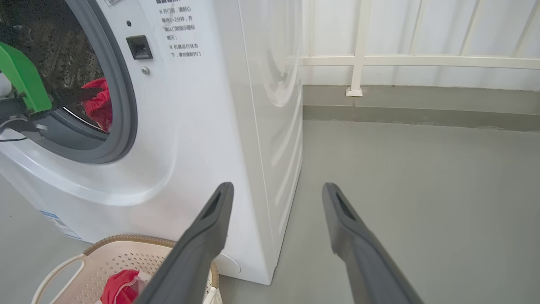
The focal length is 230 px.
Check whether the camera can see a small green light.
no
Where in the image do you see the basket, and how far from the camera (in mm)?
(128,242), 441mm
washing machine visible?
yes
